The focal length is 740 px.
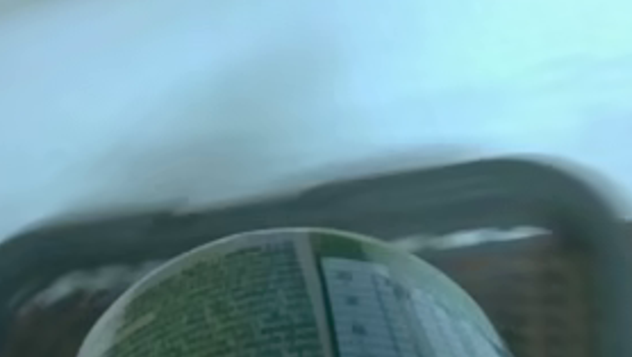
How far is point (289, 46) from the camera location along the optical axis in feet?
1.820

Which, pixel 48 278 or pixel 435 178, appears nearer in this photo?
pixel 435 178

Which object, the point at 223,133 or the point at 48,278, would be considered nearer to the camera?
the point at 48,278

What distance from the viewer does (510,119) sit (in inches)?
23.15

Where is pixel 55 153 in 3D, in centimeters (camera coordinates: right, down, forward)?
(-23.3, -2.1, 67.0)

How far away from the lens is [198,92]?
0.596 m

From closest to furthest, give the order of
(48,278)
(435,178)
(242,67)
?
1. (435,178)
2. (48,278)
3. (242,67)

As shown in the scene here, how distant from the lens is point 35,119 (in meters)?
0.639

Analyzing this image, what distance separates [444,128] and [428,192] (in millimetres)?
187

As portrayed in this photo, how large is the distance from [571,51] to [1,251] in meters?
0.427

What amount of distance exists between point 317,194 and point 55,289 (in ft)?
0.695

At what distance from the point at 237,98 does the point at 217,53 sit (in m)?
0.046

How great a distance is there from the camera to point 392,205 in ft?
1.418

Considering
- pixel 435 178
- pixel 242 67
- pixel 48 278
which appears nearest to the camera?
pixel 435 178

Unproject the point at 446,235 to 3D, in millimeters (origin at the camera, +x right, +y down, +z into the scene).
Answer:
(78, 35, 440)

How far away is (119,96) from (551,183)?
36.4cm

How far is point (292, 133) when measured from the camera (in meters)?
0.623

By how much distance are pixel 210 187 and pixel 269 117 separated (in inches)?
4.44

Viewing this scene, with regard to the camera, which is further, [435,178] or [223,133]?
[223,133]

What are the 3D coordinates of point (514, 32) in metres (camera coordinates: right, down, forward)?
(0.139, -0.100, 0.526)

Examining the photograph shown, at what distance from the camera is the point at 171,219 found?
1.593 feet

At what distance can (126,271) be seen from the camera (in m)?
0.505

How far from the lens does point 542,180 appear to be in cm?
39.5
